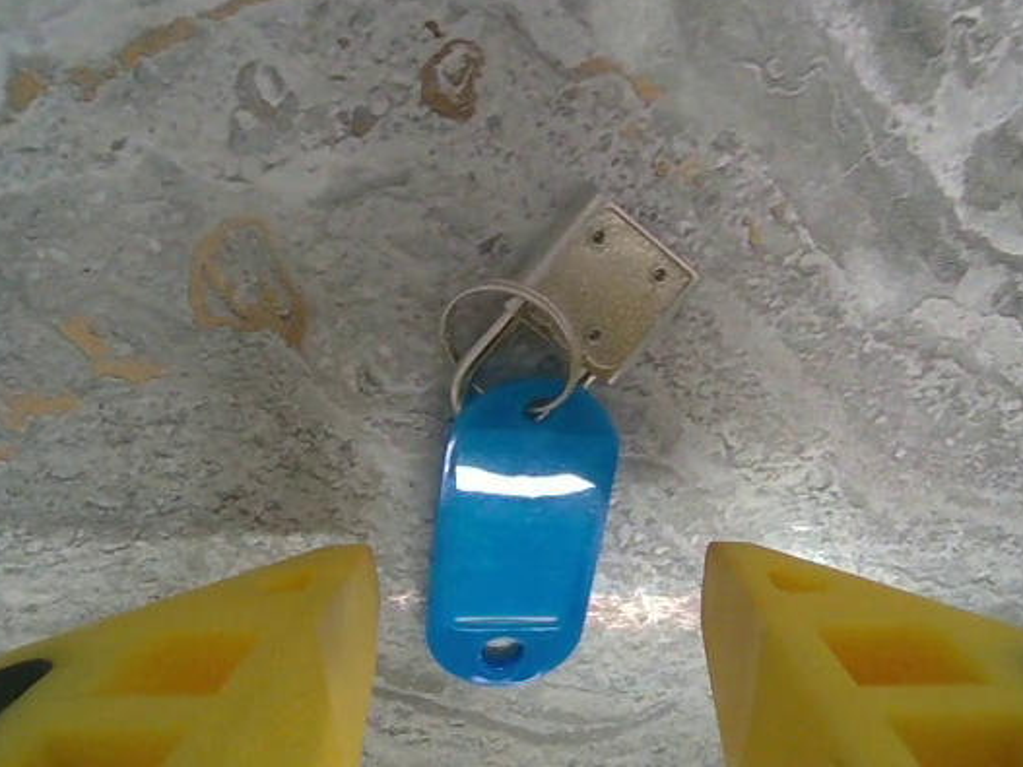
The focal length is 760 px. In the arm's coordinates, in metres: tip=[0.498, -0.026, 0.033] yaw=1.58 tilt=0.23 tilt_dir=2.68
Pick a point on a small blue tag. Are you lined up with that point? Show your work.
Small blue tag: pixel (525, 480)
Spot straight below the gripper: (533, 560)
Error right in the picture ≈ -0.001 m
Error up in the picture ≈ 0.011 m
Picture right, in the arm's axes = (cos(yaw), sin(yaw)) = (cos(1.58), sin(1.58)) = (-0.009, 1.000)
Picture up, in the arm's axes = (-sin(yaw), cos(yaw)) = (-1.000, -0.009)
Move = error right * picture right + error up * picture up = -0.001 * (-0.009, 1.000) + 0.011 * (-1.000, -0.009) = (-0.011, -0.001) m
New position = tip + move = (0.498, -0.026) + (-0.011, -0.001) = (0.487, -0.027) m
Length of the move = sqrt((-0.011)^2 + (-0.001)^2) = 0.011 m
Lined up (within 0.02 m)? 0.011 < 0.02, so yes
